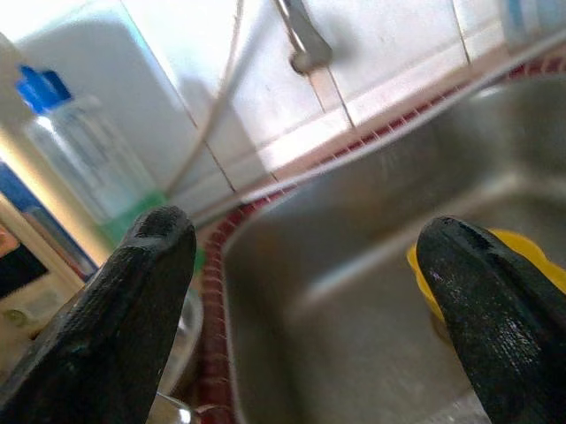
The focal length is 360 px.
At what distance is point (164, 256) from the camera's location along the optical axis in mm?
76

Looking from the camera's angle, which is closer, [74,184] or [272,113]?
[74,184]

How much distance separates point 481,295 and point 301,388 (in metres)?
0.295

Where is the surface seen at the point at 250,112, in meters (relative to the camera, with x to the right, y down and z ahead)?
(-0.047, -0.131, 0.465)

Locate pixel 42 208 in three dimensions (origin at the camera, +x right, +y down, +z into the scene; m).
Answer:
(-0.195, -0.003, 0.283)

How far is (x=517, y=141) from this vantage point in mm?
417

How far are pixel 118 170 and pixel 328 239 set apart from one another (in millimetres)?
254

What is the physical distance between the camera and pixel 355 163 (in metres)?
0.419

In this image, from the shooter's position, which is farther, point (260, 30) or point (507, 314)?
point (260, 30)

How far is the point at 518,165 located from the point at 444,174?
8.6 cm

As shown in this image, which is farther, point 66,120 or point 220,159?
point 220,159

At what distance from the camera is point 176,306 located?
3.33 inches

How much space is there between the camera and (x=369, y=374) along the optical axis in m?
0.338

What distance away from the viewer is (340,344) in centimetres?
38.1

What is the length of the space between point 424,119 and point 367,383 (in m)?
0.294

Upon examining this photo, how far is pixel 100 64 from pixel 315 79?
0.264m

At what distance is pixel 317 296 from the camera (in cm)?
43.9

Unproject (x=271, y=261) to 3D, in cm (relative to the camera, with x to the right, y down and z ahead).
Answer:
(-1.7, 5.7, 41.9)

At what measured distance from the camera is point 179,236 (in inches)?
3.41

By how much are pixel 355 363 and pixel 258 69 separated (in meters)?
0.363

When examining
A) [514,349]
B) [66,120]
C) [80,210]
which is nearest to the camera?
[514,349]

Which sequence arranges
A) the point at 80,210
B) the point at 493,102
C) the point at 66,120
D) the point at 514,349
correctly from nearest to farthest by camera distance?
the point at 514,349 < the point at 66,120 < the point at 80,210 < the point at 493,102

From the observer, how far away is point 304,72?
459 mm
